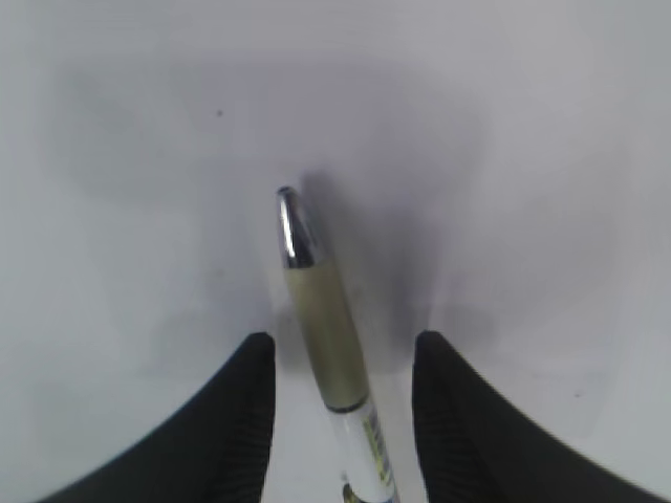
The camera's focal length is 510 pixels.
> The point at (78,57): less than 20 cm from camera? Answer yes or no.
yes
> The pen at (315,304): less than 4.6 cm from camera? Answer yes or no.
no
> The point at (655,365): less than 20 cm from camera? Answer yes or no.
yes
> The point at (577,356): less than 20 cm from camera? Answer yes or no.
yes
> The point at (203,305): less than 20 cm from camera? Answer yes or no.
yes
